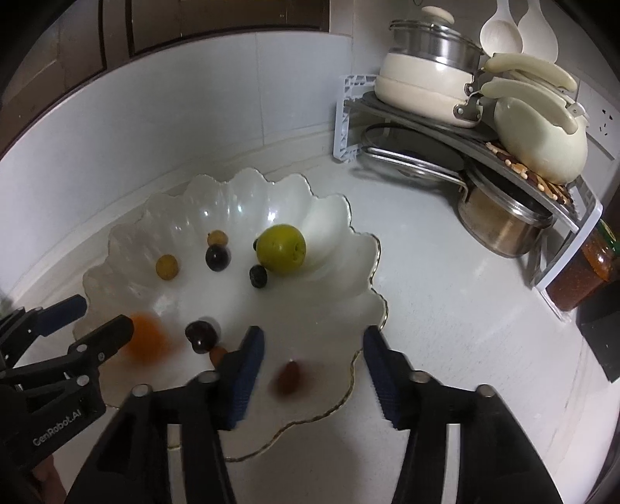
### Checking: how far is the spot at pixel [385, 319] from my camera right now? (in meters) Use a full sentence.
The camera depth at the spot at pixel [385, 319] is 0.142m.

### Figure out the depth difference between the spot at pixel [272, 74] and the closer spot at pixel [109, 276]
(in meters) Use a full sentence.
The depth of the spot at pixel [272, 74] minus the depth of the spot at pixel [109, 276] comes out to 0.090m.

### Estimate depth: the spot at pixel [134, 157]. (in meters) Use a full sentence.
From the viewpoint of this photo, the spot at pixel [134, 157] is 0.235m away.

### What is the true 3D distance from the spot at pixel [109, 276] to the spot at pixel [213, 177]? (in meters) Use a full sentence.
A string stretched from the spot at pixel [109, 276] to the spot at pixel [213, 177] would measure 0.219m.

